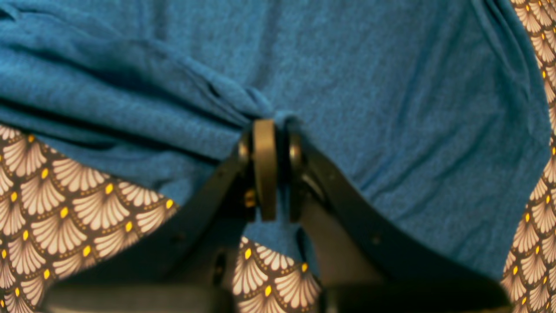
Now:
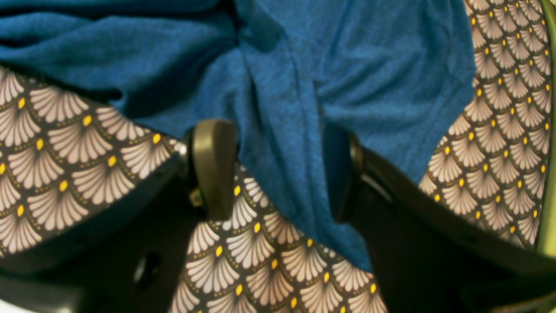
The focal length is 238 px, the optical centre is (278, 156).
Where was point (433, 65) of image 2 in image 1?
[514, 127]
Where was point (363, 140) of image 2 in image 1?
[437, 215]
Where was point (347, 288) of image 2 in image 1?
out of view
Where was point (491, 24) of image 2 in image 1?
out of view
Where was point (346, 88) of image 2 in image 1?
[418, 162]
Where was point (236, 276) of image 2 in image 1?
out of view
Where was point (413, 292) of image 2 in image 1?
on the gripper
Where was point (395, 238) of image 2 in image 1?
on the gripper
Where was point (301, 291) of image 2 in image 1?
out of view
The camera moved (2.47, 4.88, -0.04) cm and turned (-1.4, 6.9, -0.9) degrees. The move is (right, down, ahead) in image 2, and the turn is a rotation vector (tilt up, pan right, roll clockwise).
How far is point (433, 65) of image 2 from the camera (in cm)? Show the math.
Match in image 1: (514, 127)
Lens distortion: small
With the camera's turn undone = (514, 127) rotated by (1.4, -6.9, 0.9) degrees = (464, 127)
Shift in y = 127 - 65 = 62 px
Pixels from centre = 127 - 156 = -29 px
Depth = (focal length * move down - pixels from centre * move ahead) / shift = (238 * 4.88 - (-29) * (-0.04)) / 62 = (1161.44 - 1.16) / 62 = 1160.28 / 62 = 18.7 cm
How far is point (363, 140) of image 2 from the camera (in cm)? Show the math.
Match in image 1: (437, 215)
Lens distortion: small
With the camera's turn undone = (437, 215) rotated by (1.4, -6.9, 0.9) degrees = (397, 207)
Shift in y = 207 - 140 = 67 px
Pixels from centre = 207 - 156 = 51 px
Depth = (focal length * move down - pixels from centre * move ahead) / shift = (238 * 4.88 - 51 * (-0.04)) / 67 = (1161.44 - (-2.04)) / 67 = 1163.48 / 67 = 17.4 cm
